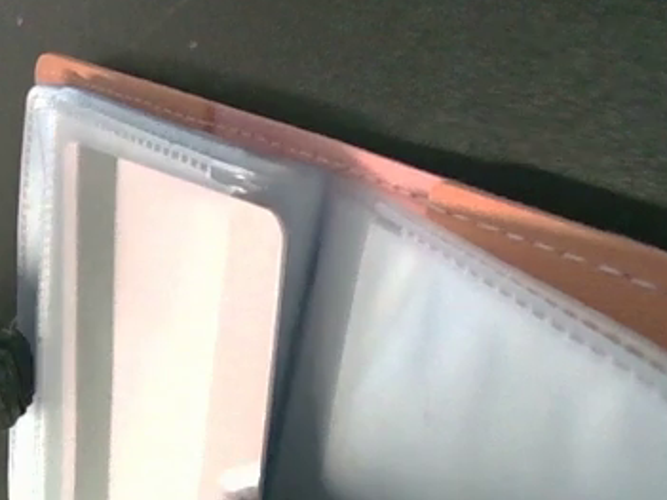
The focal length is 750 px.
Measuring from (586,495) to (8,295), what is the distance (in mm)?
155

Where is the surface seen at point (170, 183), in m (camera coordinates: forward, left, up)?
(0.107, 0.024, 0.010)

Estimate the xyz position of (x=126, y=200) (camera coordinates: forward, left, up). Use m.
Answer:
(0.116, 0.033, 0.008)

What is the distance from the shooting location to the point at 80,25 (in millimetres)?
147

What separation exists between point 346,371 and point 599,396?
2.9 centimetres

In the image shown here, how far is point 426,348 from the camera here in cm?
7.8

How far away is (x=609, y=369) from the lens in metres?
0.07

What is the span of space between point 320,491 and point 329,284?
0.03 meters

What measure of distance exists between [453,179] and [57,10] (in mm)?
111

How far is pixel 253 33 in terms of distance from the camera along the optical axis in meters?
0.11

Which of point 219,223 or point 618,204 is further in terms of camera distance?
point 219,223

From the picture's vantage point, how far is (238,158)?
3.80 inches

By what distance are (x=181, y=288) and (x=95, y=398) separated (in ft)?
0.11

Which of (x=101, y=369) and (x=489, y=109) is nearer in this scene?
(x=489, y=109)

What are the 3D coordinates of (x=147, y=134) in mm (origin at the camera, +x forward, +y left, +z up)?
(111, 28, 18)

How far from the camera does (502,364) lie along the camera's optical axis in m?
0.07

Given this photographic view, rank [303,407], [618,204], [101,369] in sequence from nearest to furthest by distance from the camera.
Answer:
[618,204], [303,407], [101,369]

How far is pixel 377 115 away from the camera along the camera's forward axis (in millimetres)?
89

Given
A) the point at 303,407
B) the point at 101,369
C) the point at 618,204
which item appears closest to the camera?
the point at 618,204

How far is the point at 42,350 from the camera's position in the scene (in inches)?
5.56

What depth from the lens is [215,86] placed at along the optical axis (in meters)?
0.11

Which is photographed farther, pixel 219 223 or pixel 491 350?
pixel 219 223

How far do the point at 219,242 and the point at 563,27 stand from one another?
48 mm
